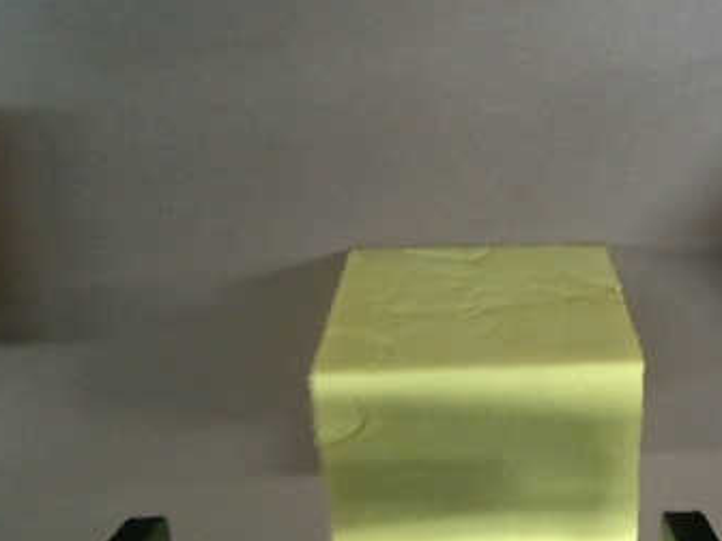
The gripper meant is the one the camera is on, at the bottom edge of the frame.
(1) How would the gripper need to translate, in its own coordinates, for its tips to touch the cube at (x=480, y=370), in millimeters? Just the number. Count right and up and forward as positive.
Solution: +12, +33, -5
